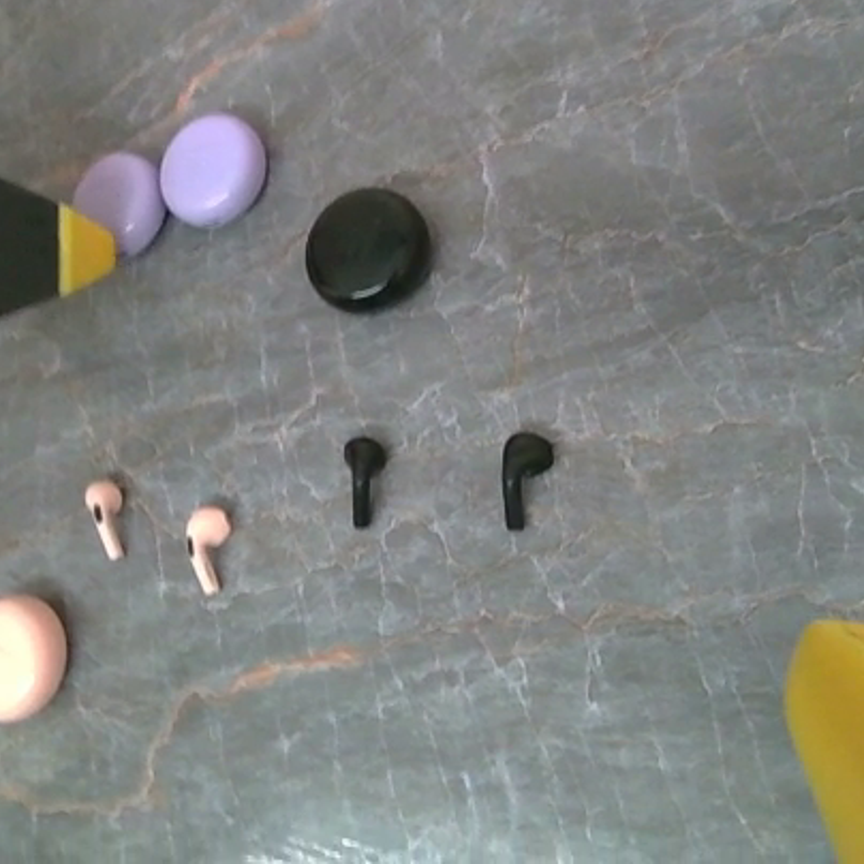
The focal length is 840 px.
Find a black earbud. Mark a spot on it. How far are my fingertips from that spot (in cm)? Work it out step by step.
Where the fingertips would meet: at (371, 658), depth ≈ 9.3 cm
Black earbud: at (366, 456), depth ≈ 29.8 cm
Forward = object depth - fingertip depth = 29.8 - 9.3 = 20.5 cm
Right of the fingertips ≈ -0.1 cm
Down from the fingertips ≈ 0.5 cm
Distance = sqrt(forward^2 + right^2 + down^2) = sqrt(20.5^2 + (-0.1)^2 + 0.5^2) = 20.5 cm
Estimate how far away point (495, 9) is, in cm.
33.1
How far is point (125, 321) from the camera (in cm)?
37.6
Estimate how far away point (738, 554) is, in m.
0.25
